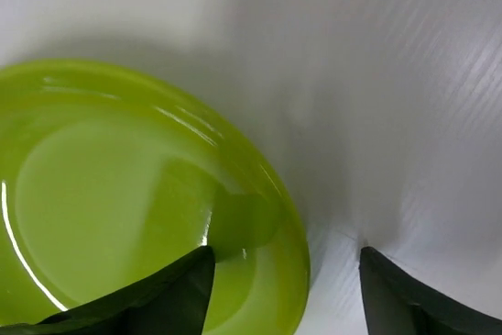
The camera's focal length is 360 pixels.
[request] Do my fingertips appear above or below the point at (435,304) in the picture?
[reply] above
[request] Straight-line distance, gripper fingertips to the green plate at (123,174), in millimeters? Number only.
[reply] 70
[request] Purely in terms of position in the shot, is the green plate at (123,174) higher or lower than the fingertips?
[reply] higher
